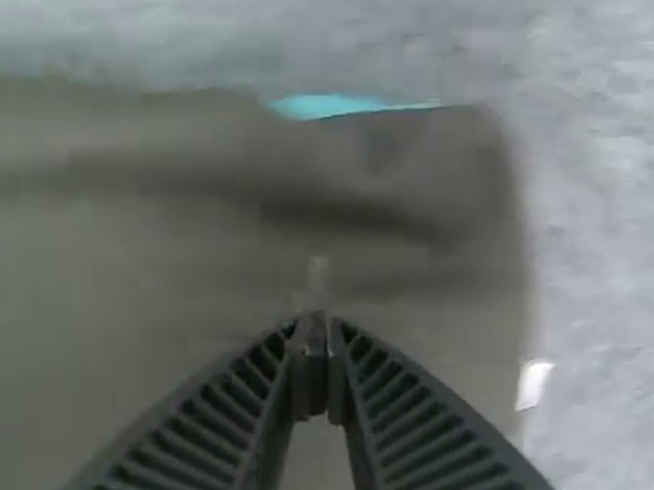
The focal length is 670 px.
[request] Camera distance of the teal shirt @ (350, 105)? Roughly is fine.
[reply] About 0.21 m.
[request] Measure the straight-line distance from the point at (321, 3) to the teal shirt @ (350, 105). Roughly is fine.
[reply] About 0.03 m.
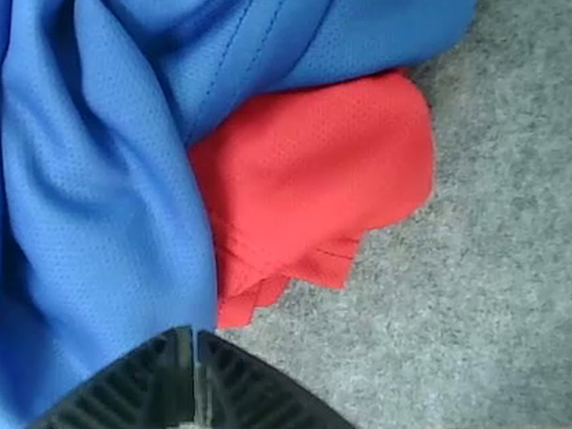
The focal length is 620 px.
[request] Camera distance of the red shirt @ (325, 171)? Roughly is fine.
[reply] About 0.16 m.
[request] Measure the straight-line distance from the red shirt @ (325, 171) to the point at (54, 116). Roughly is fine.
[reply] About 0.07 m.
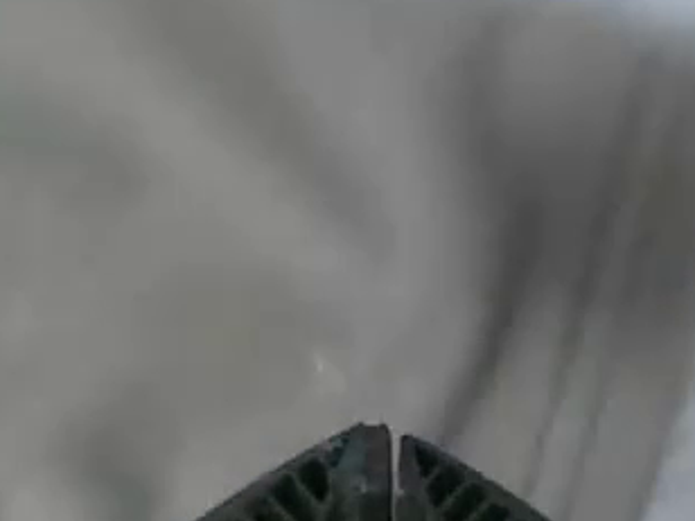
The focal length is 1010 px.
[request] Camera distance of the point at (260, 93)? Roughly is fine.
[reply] About 0.16 m.
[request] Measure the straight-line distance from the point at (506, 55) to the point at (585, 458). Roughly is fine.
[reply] About 0.07 m.
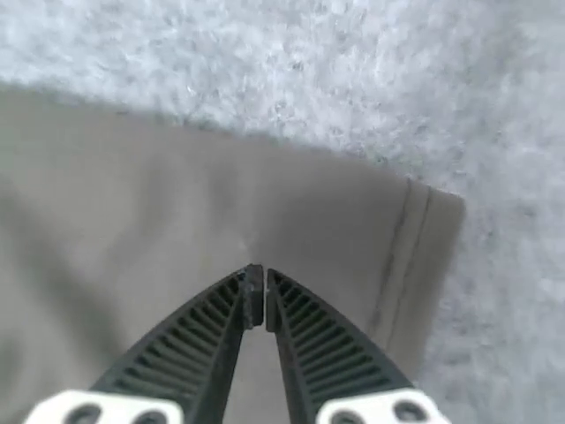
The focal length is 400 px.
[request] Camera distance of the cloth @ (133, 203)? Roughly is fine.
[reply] About 0.14 m.
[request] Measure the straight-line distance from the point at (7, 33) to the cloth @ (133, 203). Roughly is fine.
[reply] About 0.07 m.
